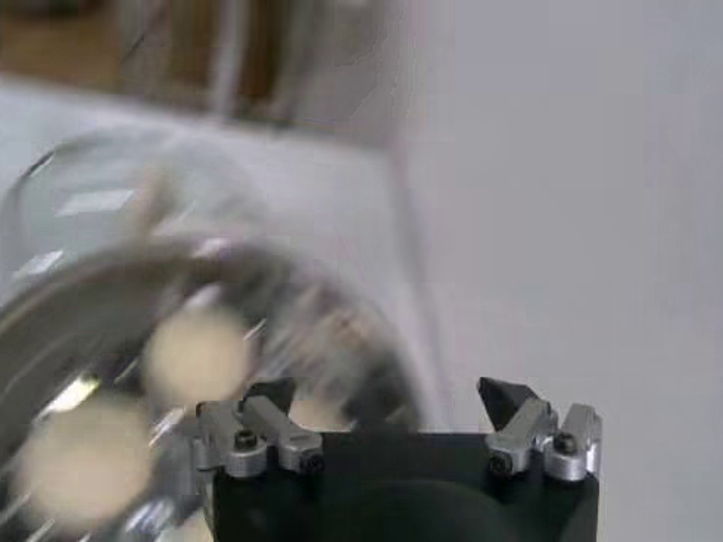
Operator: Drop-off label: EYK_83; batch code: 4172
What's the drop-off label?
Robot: The drop-off label is EYK_83.
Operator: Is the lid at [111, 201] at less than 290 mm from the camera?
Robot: no
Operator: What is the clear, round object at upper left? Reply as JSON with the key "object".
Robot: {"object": "lid"}
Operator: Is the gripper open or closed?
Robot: It's open.
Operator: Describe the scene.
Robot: A black gripper with silver metal linkages is held over a white surface. To the left is a round, shiny metal container with pale round items in it, and a clear, round, lid-like object lies behind it. The view is blurred, with brown and grey shapes in the background.
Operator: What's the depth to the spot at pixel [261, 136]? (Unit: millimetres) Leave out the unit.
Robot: 713
